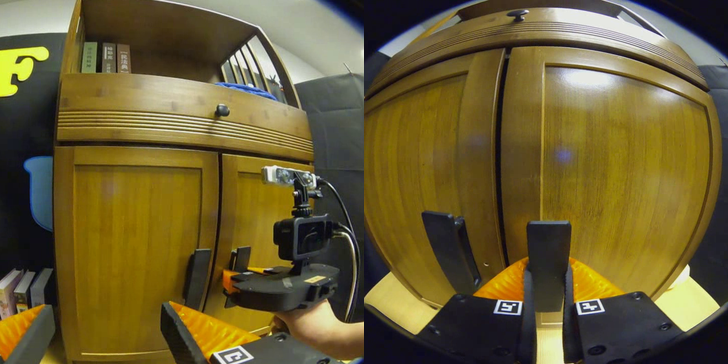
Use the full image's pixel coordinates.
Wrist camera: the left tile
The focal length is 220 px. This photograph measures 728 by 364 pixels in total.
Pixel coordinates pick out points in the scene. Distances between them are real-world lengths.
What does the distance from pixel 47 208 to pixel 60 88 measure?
52.4 centimetres

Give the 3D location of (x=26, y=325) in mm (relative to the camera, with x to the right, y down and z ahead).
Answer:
(-85, 99, 80)

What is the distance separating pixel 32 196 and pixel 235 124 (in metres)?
0.685

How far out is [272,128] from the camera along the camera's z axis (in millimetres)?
446

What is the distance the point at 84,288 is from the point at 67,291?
0.109ft

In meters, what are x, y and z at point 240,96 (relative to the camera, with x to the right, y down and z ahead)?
(0.139, -0.203, 0.431)

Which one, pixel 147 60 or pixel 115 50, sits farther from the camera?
pixel 147 60

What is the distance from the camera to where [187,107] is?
1.265 ft

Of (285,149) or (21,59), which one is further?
(21,59)

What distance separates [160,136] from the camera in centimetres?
36.1

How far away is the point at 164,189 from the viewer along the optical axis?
36.4 centimetres

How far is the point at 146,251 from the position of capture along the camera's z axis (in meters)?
0.351

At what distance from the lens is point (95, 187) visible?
1.060ft

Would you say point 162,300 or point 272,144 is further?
point 272,144

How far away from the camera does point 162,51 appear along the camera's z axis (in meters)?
0.770

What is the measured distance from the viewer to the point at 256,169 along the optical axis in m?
0.427

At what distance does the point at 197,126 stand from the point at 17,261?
79.9 centimetres
